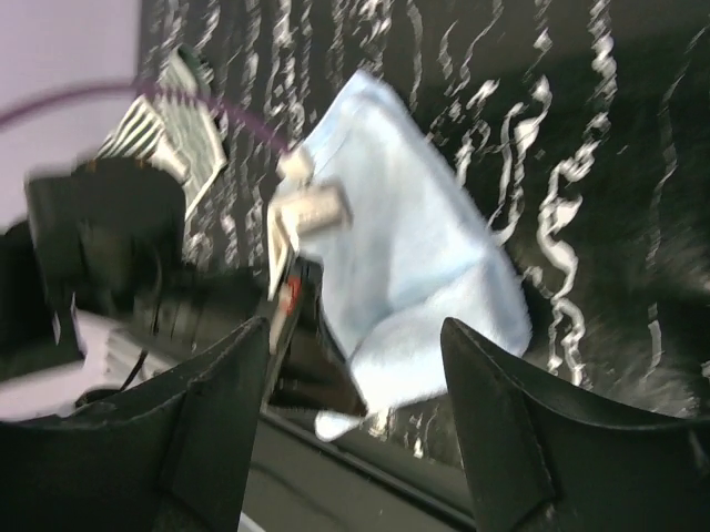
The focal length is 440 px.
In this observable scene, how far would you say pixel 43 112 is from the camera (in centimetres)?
67.6

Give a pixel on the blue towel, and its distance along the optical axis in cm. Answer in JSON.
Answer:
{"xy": [412, 255], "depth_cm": 33.8}

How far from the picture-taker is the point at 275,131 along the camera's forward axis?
0.476 meters

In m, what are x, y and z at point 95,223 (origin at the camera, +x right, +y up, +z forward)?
(-0.118, 0.021, 0.193)

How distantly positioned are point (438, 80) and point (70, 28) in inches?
26.34

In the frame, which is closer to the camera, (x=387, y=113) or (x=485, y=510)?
(x=485, y=510)

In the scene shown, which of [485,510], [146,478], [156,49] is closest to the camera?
[146,478]

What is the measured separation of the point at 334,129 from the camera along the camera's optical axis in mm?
388

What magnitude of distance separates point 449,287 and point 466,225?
0.150ft

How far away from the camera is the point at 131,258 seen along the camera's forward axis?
0.210 meters

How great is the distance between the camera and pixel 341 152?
383 millimetres

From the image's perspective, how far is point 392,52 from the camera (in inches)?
14.65

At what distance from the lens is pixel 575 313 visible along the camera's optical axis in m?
0.276

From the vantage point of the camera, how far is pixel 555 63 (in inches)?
11.18

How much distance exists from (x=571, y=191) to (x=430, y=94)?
138mm

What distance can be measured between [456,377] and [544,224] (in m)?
0.197

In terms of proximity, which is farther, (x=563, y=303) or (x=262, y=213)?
(x=262, y=213)

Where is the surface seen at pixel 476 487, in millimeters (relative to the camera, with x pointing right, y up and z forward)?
(29, -54, 108)
